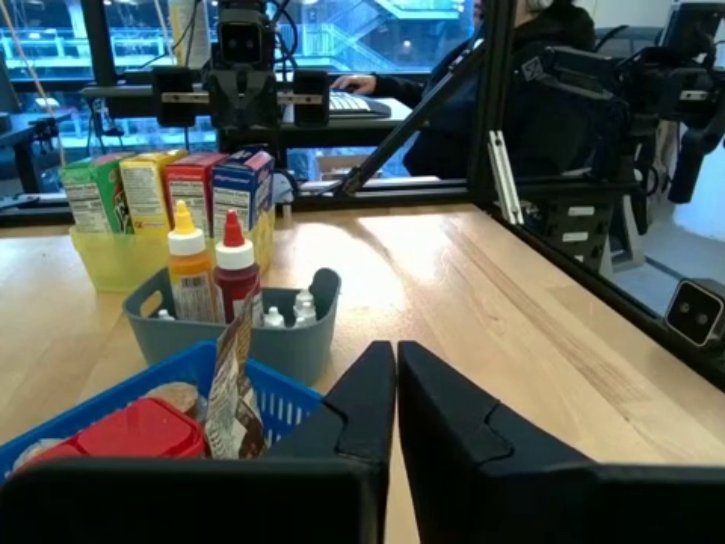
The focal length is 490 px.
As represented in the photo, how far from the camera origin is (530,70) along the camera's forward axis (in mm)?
716

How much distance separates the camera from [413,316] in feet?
1.515

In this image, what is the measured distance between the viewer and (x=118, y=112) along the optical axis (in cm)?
110.0

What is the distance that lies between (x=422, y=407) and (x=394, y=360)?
0.015 m

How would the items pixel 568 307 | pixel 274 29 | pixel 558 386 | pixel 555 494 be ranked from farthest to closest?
pixel 274 29 → pixel 568 307 → pixel 558 386 → pixel 555 494

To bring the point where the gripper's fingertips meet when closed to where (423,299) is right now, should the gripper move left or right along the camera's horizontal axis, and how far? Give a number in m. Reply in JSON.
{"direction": "right", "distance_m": 0.055}

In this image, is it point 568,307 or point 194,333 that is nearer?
point 194,333

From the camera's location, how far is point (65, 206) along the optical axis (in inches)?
28.76

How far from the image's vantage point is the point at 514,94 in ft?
2.681

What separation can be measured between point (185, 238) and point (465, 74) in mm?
521

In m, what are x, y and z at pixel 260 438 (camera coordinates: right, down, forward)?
(-0.055, 0.091, 0.262)

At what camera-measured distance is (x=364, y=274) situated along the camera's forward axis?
0.547 meters

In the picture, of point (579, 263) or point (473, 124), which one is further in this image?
point (473, 124)

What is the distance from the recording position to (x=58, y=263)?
0.563m

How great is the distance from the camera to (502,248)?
62.5 cm

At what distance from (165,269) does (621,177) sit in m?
0.746

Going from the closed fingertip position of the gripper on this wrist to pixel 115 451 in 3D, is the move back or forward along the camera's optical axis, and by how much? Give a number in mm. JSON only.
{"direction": "forward", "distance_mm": 80}

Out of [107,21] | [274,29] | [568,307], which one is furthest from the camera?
[107,21]

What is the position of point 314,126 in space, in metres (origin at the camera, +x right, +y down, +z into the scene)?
(-0.055, -0.167, 0.560)

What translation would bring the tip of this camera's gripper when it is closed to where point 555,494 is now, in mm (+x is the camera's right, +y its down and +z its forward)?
(10, -2, -69)

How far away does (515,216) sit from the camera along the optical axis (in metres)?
0.707

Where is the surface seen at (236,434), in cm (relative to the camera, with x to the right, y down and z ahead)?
(-6.4, 8.3, 24.5)

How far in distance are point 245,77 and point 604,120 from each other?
554 millimetres

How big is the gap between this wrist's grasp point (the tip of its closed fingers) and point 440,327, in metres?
0.343

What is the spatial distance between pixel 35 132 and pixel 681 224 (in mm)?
3735

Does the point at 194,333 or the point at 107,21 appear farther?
the point at 107,21

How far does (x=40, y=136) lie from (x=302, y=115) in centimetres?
197.5
